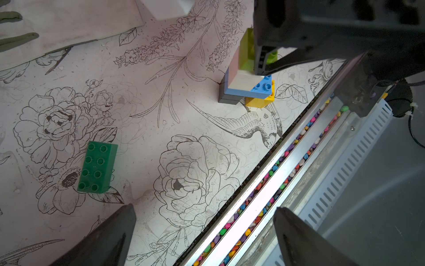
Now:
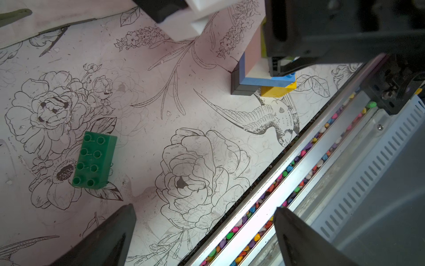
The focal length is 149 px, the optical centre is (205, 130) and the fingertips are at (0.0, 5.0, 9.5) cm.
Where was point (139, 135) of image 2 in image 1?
[138, 142]
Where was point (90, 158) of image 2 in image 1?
[94, 165]
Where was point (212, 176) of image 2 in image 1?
[205, 177]
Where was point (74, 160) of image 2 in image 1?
[78, 167]
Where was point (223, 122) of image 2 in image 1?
[214, 128]
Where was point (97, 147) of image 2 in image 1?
[100, 154]
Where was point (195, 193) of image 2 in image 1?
[190, 194]
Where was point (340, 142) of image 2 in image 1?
[319, 142]
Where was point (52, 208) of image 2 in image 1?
[57, 213]
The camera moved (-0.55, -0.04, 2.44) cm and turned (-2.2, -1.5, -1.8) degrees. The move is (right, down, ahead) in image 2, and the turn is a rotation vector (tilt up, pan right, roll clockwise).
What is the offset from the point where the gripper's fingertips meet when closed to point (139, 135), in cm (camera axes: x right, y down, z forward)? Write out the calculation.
In image 1: (138, 142)
Lens distortion: small
Corrected for the turn = (138, 142) rotated by (2.2, 1.5, 1.8) degrees = (143, 134)
Disparity in x = 143 - 139 = 4 px, too small to triangulate
Depth ~ 20.9 cm
Right of the camera = (x - centre x) * depth / focal length = (139 - 205) * 20.9 / 149 = -9.3 cm
Down from the camera = (y - centre y) * depth / focal length = (135 - 130) * 20.9 / 149 = 0.7 cm
Offset = (right, down, depth) - fingertips = (-9.3, 0.7, 20.9) - (0.0, 5.0, 9.5) = (-9.3, -4.3, 11.4) cm
Is that point where the fingertips would close? no
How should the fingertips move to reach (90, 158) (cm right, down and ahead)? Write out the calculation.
In image 1: (94, 165)
Lens distortion: small
Corrected for the turn = (94, 165) rotated by (2.2, 1.5, 1.8) degrees = (100, 155)
Disparity in x = 100 - 90 = 10 px
Pixels from centre = 100 - 205 = -105 px
Depth = (focal length * move right - pixels from centre * move ahead) / disparity = (149 * (-0.55) - (-105) * 2.44) / 10 = (-81.95 - (-256.2)) / 10 = 174.25 / 10 = 17.4 cm
Right of the camera ~ -13.4 cm
Down from the camera ~ 3.0 cm
Offset = (right, down, depth) - fingertips = (-13.4, 3.0, 17.4) - (0.0, 5.0, 9.5) = (-13.4, -2.0, 7.9) cm
Is that point where the fingertips would close? no
